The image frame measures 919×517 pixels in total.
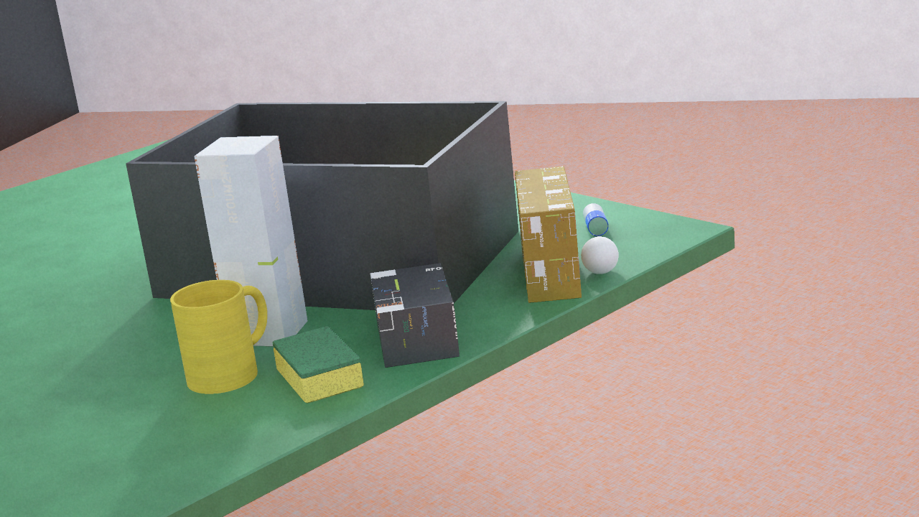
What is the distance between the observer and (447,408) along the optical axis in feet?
9.250

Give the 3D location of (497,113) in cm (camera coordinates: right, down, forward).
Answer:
(4.6, -17.4, 161.2)

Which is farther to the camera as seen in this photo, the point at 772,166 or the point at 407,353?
the point at 772,166

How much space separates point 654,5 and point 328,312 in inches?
138.49

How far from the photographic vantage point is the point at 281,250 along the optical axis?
1.426 meters

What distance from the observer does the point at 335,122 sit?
1.727 m

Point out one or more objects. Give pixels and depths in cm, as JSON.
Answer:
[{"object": "box", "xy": [253, 228], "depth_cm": 139.3}]

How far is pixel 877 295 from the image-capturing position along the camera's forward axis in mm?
3126

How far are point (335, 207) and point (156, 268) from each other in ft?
0.871

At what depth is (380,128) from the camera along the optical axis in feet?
5.602

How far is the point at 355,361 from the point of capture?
131.3cm

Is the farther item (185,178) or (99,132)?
(99,132)

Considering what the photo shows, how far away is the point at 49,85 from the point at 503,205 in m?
4.327

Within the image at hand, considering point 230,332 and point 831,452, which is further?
point 831,452

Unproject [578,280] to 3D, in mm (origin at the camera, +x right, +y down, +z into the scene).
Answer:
(130, 24, 1470)

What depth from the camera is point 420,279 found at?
1.411 meters

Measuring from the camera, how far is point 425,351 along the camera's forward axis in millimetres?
1361

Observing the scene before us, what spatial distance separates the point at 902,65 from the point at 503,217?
335.3cm
